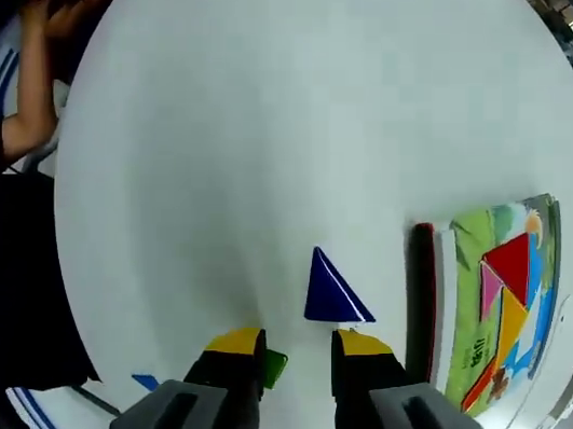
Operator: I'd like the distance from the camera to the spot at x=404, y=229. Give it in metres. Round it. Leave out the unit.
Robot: 0.12
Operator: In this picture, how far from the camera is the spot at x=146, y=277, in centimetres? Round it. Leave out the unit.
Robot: 12
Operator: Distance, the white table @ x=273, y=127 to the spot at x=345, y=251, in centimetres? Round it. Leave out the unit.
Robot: 8
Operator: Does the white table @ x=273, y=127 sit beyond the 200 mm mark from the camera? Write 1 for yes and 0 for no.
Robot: 0
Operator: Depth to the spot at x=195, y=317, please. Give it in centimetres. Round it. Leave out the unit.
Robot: 12
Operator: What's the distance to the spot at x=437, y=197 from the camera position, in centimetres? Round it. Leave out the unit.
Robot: 12
